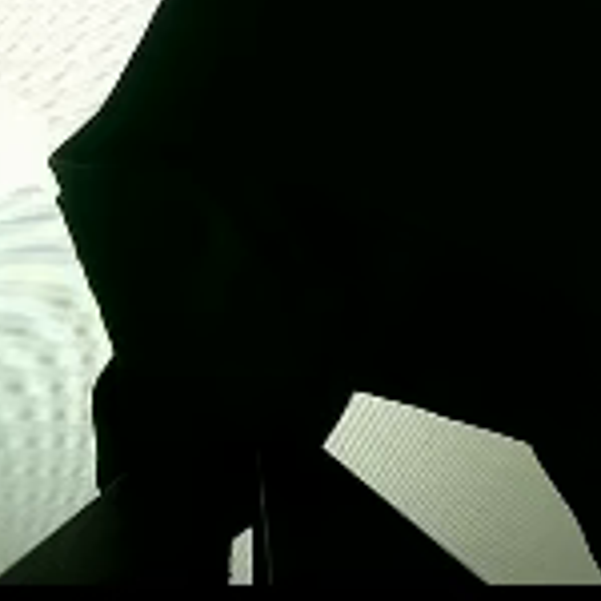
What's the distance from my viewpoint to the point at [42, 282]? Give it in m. 0.230 m.
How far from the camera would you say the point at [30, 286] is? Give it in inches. 9.1 in.
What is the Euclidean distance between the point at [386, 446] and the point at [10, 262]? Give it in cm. 11.3 cm.
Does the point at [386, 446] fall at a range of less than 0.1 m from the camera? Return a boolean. False
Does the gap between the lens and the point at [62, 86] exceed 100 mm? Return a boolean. True
